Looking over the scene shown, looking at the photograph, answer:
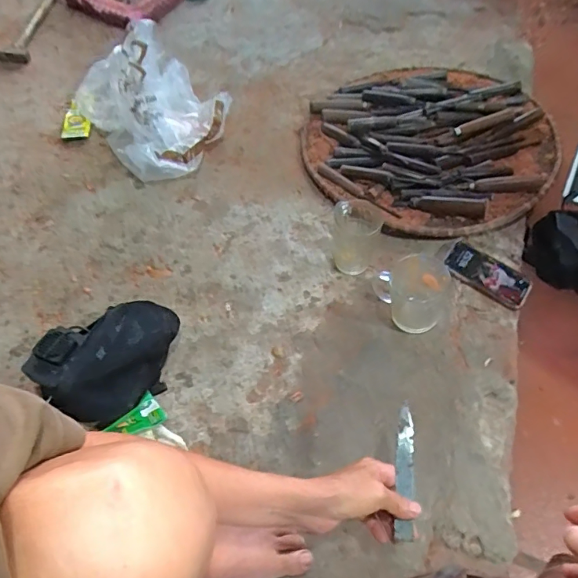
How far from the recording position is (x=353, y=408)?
664 millimetres

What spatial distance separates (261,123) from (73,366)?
0.665m

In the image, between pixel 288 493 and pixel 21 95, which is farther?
pixel 21 95

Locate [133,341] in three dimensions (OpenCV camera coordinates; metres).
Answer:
(-0.222, 0.076, 0.653)

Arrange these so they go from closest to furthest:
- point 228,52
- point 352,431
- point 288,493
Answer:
point 288,493 < point 352,431 < point 228,52

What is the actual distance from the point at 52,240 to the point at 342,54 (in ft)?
2.602

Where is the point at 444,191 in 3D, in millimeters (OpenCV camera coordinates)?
(285, -180, 841)

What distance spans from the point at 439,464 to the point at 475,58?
0.944m

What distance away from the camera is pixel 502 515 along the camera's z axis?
22.54 inches

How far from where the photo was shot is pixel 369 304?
2.468 ft

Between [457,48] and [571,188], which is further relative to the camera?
[457,48]

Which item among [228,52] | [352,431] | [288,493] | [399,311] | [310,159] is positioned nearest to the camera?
[288,493]

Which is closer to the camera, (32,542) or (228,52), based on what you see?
(32,542)

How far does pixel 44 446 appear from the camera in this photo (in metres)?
0.227

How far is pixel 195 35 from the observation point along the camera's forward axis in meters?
1.097

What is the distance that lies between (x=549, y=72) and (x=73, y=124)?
112.8 centimetres

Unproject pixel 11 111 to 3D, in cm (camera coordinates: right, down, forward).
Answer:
(-55.5, -35.4, 91.6)

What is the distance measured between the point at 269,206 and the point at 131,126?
1.038 feet

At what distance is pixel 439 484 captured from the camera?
58.5cm

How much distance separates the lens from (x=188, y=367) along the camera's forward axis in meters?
0.695

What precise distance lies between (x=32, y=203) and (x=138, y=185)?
0.187 metres

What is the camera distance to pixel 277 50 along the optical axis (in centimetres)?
109.8

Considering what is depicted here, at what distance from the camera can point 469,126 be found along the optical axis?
0.885m
